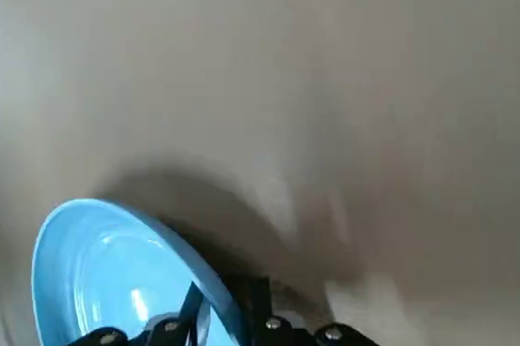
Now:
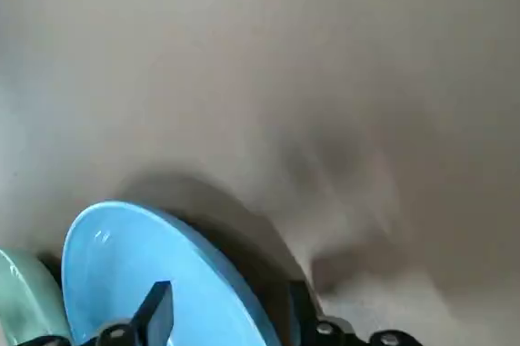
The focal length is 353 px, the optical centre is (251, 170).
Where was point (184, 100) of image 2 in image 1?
[73, 120]
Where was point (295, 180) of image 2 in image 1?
[137, 203]
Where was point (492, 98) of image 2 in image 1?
[243, 185]
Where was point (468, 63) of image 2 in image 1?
[234, 158]
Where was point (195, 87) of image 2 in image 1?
[81, 114]
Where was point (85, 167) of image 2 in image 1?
out of view
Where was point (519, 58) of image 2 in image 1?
[257, 165]
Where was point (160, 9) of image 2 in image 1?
[63, 44]
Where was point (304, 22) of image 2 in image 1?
[152, 94]
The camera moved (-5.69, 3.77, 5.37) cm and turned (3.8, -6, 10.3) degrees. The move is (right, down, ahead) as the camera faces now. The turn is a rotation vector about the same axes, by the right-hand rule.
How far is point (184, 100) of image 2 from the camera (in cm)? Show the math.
Same point in image 1: (73, 120)
Lens distortion: small
With the camera's turn undone = (73, 120) rotated by (-3.8, 6, -10.3) degrees = (114, 173)
Parallax in y = 173 − 100 = 73 px
Pixels from centre = 173 − 170 = 3 px
Depth = (focal length × move down − pixels from centre × move ahead) ÷ parallax = (353 × 3.77 − 3 × 5.37) ÷ 73 = (1330.81 − 16.11) ÷ 73 = 1314.7 ÷ 73 = 18.0 cm
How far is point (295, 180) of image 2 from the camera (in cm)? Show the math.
Same point in image 1: (137, 203)
Lens distortion: small
With the camera's turn undone = (137, 203) rotated by (-3.8, 6, -10.3) degrees = (185, 242)
Parallax in x = 185 − 295 = -110 px
Pixels from centre = 185 − 251 = -66 px
Depth = (focal length × move right − pixels from centre × move ahead) ÷ parallax = (353 × (-5.69) − (-66) × 5.37) ÷ (-110) = (-2008.57 − (-354.42)) ÷ (-110) = -1654.15 ÷ (-110) = 15.0 cm
